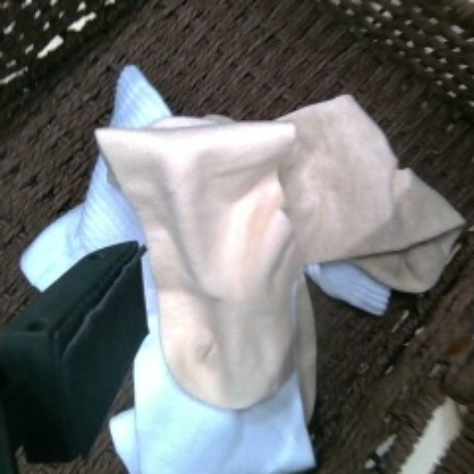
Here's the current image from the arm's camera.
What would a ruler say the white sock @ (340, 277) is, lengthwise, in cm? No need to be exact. approx. 4 cm
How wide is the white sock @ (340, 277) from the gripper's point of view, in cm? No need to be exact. approx. 2 cm
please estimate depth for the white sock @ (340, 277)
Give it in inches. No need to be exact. approx. 9 in
